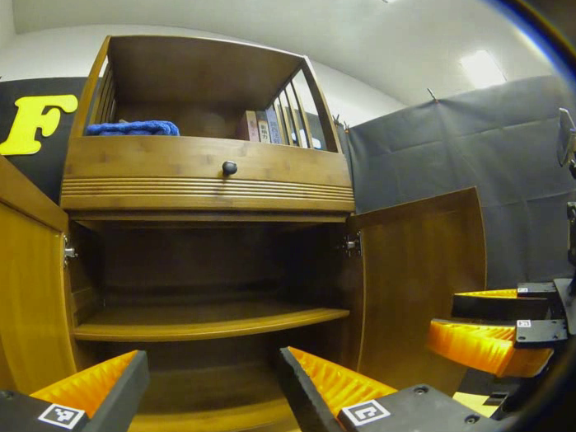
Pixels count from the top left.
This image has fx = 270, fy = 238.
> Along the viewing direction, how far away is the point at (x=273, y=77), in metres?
I'd estimate 0.796 metres.
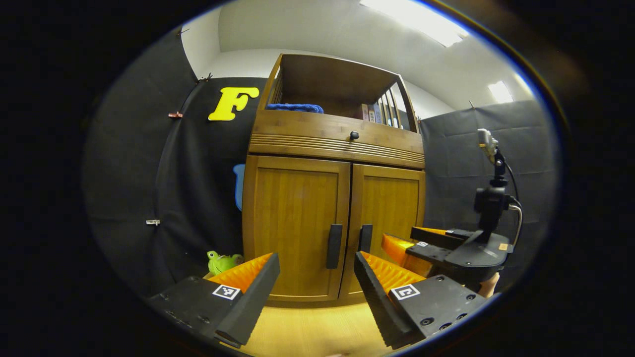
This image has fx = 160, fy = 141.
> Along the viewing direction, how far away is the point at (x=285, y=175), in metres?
I'd estimate 0.404 metres.
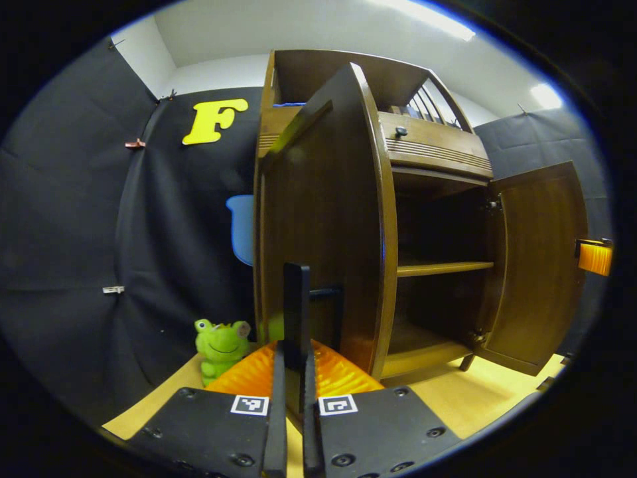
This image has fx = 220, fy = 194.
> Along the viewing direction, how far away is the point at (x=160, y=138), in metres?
I'd estimate 0.698 metres.
